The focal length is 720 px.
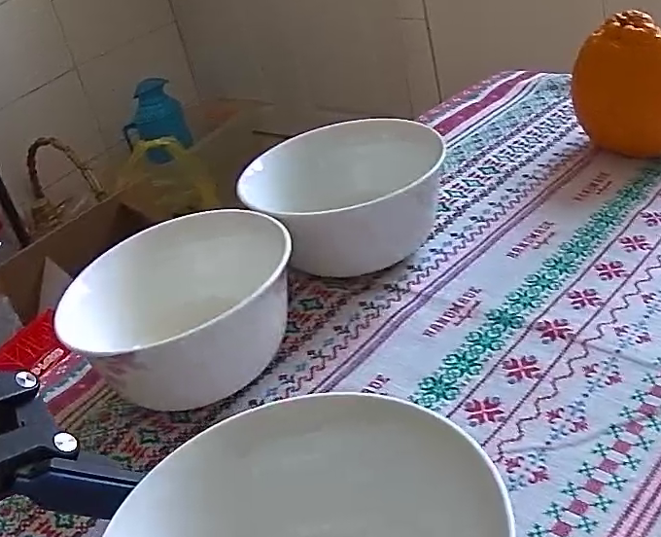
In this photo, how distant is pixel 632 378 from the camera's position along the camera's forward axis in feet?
0.897

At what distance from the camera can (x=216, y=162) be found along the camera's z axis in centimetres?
178.7

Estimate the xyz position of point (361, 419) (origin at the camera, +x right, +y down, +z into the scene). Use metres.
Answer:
(0.008, 0.038, 0.182)

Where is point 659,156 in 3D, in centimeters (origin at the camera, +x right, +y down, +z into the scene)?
(20.3, -7.8, 42.2)

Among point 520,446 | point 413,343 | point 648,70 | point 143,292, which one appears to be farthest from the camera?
point 648,70

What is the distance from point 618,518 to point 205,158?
161.8 centimetres

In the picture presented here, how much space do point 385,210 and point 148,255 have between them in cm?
12.1

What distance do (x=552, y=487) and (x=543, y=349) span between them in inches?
3.01

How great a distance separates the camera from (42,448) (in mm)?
191

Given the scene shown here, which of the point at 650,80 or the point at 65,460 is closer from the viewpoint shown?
the point at 65,460

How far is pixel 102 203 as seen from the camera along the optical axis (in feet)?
3.687

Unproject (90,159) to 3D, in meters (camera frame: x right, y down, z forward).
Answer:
(-0.616, -0.300, 1.799)

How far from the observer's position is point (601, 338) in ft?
0.976

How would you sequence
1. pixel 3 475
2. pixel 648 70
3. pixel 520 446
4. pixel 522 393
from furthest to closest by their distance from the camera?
1. pixel 648 70
2. pixel 522 393
3. pixel 520 446
4. pixel 3 475

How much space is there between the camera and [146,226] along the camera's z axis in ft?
3.648

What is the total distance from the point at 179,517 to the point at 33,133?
1.719m

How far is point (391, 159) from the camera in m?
0.407

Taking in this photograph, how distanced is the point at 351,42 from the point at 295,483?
1.440 meters

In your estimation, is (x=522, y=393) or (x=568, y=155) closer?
(x=522, y=393)

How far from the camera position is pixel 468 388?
0.293 m

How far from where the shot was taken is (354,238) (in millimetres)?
344

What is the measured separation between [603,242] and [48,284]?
0.901m

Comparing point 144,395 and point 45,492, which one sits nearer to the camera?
point 45,492
